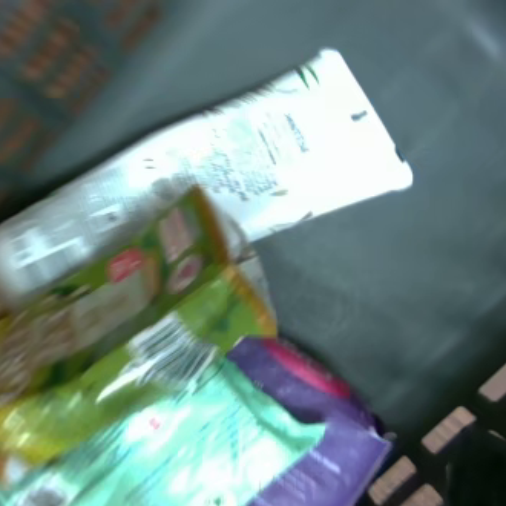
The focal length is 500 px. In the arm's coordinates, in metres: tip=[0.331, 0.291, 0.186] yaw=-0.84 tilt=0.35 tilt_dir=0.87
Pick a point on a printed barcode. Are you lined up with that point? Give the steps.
Printed barcode: pixel (172, 354)
Going straight down, the gripper lands at: (188, 354)
Error right in the image: about -0.006 m
Error up in the image: about 0.000 m
Image right, in the arm's axes = (cos(yaw), sin(yaw)) = (cos(-0.84), sin(-0.84)) = (0.667, -0.745)
Image up, in the arm's axes = (-sin(yaw), cos(yaw)) = (0.745, 0.667)
Move = error right * image right + error up * image up = -0.006 * (0.667, -0.745) + 0.000 * (0.745, 0.667) = (-0.004, 0.004) m
New position = tip + move = (0.331, 0.291) + (-0.004, 0.004) = (0.327, 0.295) m
Length of the move = sqrt((-0.004)^2 + 0.004^2) = 0.006 m
Lined up (within 0.02 m)? 0.006 < 0.02, so yes
